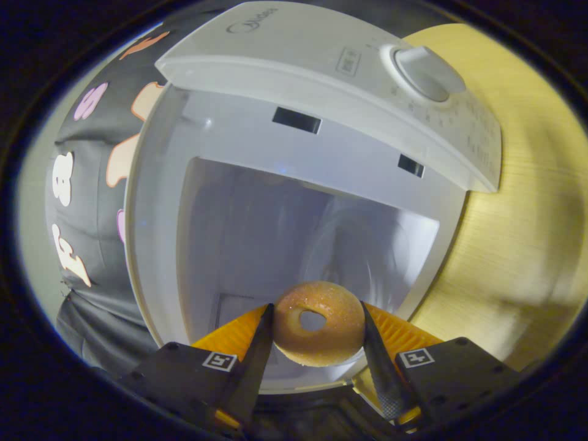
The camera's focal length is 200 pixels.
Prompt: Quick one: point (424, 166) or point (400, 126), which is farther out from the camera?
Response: point (424, 166)

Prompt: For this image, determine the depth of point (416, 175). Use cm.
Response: 10.0 cm

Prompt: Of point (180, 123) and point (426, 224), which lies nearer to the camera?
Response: point (180, 123)

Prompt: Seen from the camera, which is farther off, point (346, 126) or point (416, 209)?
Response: point (416, 209)

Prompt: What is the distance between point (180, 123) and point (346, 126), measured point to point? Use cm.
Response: 7.8 cm

